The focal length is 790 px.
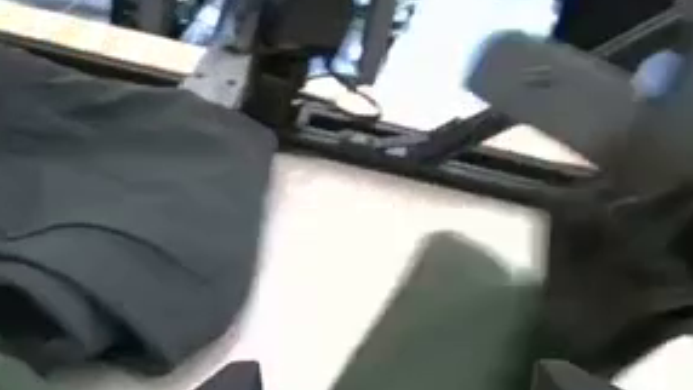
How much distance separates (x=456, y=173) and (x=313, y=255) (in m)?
0.189

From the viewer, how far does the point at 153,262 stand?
45.7 centimetres

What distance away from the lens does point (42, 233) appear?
0.448 m

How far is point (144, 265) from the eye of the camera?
452 mm

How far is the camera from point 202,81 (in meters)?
0.718

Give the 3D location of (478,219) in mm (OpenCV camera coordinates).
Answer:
(115, 23, 694)

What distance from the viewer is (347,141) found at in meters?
0.718

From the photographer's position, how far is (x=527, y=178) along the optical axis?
734 millimetres

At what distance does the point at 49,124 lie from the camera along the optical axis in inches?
22.43

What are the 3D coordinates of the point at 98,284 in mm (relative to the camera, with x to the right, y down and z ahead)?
(-135, 49, 420)

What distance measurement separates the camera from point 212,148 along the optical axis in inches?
23.35

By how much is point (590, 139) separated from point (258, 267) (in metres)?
0.382

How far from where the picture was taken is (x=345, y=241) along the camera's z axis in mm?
622

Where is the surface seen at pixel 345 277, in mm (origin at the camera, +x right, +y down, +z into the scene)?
(-1, 62, 580)

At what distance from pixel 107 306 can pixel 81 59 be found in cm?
39.6

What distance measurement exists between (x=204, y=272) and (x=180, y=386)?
0.073 m

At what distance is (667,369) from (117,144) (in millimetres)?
431

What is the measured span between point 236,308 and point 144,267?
0.065m
